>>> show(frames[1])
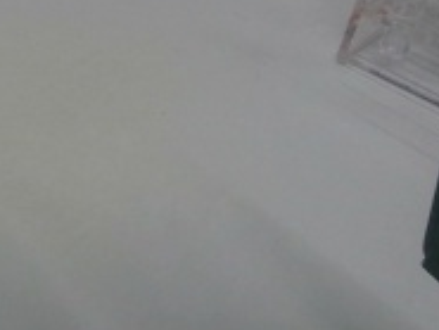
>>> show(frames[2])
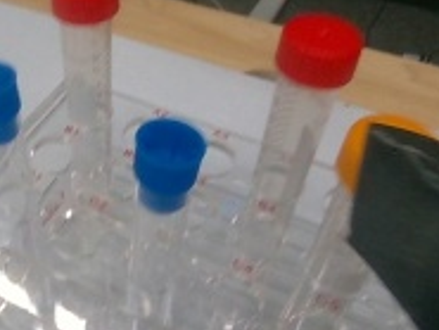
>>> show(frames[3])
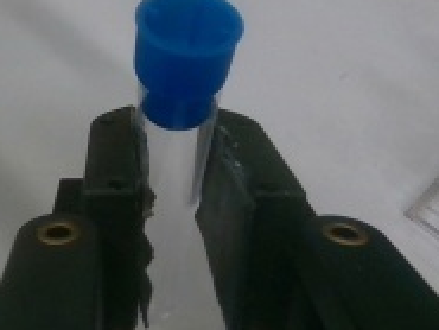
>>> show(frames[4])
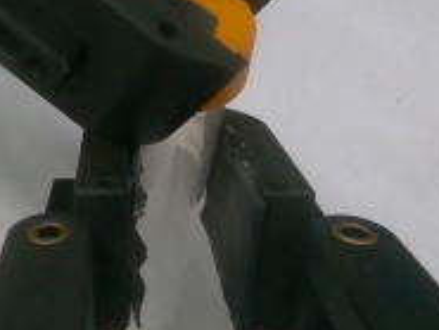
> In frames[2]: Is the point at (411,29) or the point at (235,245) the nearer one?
the point at (235,245)
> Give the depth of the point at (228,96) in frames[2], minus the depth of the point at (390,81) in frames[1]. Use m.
0.052 meters
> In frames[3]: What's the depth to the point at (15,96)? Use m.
0.252 meters
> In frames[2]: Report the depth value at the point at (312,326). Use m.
0.146 meters
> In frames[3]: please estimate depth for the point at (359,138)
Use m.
0.277 meters
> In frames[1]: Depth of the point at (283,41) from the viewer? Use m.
0.279 meters
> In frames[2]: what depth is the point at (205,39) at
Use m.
0.389 meters
